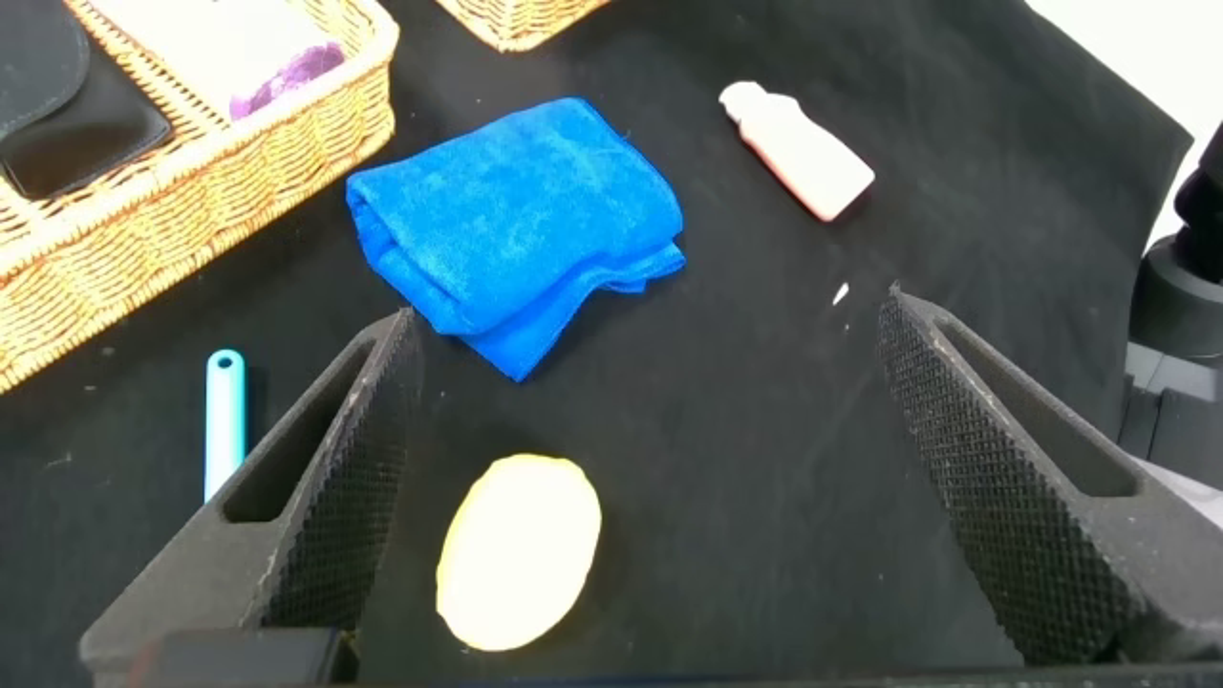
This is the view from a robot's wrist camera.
Check whether the width of the yellow lemon is under 30 millimeters.
Answer: no
Kindly provide the distance between the pale purple roll @ (x=283, y=71) and the dark case @ (x=69, y=132). A rough figure will do. Tell me briefly.
Answer: Close to 95 millimeters.
Say the depth of the yellow lemon. A rough figure will do. Tell me briefly.
Answer: Looks like 238 millimeters.
How far from the camera would you say the folded blue cloth is? A rough figure will do. Tell me briefly.
Answer: 307 millimeters or so.
What's your best estimate of how long the small pink bottle is? A rough figure will do. Answer in a sentence.
Answer: It's about 115 millimeters long.
Can you tell me whether the dark case or the small pink bottle is closer to the camera? Answer in a sentence.
Answer: That's the dark case.
